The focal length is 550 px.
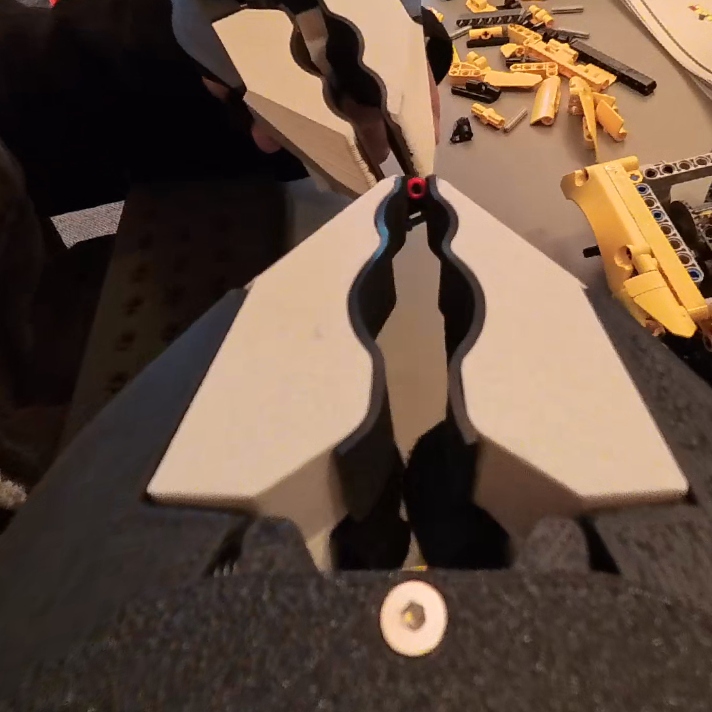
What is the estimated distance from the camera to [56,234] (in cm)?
40.4

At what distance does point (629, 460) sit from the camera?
0.07m

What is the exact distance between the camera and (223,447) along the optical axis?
76 mm

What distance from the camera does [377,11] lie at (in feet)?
0.55

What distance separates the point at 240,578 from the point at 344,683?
0.045 feet

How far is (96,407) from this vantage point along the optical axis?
0.28 m

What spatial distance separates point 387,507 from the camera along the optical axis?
23.9 cm

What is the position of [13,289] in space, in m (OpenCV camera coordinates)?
(-0.172, -0.040, 0.307)

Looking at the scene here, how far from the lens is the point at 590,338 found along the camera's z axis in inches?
3.25

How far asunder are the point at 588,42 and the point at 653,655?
15.74 inches

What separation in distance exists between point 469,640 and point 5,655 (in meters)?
0.04

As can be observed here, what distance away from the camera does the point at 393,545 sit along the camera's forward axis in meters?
0.23

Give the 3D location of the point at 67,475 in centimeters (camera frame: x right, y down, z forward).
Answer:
(-3.3, 1.3, 7.5)

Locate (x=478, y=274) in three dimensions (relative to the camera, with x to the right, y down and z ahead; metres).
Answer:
(0.023, -0.015, 0.095)

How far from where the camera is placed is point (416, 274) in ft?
0.94
